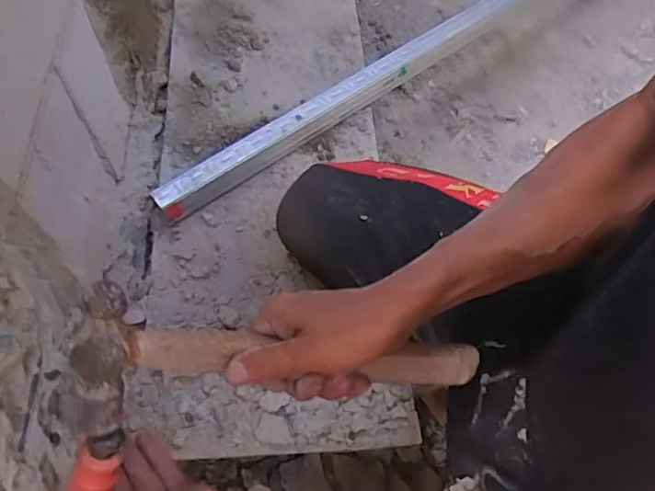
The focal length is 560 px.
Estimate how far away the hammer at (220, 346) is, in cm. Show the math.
Opposite edges: (83, 406), (478, 351)
Physical size parallel to the image plane ≈ 29.7 cm
Size in the image = sqrt((478 - 83)^2 + (406 - 351)^2) = 399 px
Distance = focal length * physical size / size in the image = 560 * 29.7 / 399 = 41.7 cm
